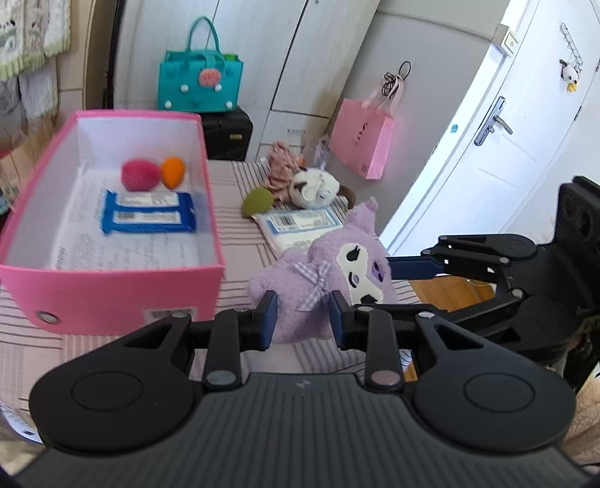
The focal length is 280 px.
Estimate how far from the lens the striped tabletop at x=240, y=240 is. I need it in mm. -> 380 millimeters
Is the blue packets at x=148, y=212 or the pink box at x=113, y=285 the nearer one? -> the pink box
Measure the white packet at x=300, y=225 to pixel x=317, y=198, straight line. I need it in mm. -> 54 millimeters
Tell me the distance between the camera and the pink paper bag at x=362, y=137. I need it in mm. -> 1068 millimeters
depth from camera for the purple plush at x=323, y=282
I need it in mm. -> 167 millimeters
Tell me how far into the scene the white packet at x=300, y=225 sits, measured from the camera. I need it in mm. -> 415 millimeters
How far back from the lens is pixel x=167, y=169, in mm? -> 386 millimeters
